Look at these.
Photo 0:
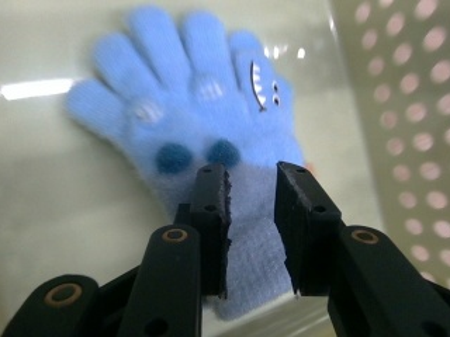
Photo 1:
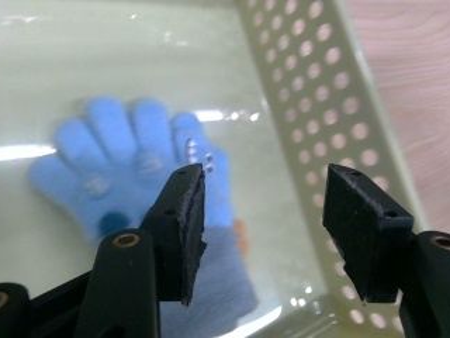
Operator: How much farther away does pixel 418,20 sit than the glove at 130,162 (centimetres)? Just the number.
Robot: 18
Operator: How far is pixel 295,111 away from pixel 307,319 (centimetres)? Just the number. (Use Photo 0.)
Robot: 11
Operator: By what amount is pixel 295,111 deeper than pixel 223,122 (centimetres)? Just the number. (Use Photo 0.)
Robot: 4
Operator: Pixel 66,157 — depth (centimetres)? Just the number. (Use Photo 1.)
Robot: 16
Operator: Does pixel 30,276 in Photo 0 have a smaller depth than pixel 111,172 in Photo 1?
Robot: Yes
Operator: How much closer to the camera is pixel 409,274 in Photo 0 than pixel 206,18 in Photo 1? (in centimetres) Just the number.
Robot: 17
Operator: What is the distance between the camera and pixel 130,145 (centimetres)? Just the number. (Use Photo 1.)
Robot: 16
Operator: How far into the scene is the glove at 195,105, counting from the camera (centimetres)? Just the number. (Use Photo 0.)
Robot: 13
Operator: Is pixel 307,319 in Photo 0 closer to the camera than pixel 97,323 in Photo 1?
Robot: No
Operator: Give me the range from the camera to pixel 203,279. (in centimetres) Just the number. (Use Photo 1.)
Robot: 15
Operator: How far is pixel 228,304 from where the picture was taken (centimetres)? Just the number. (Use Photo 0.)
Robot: 11
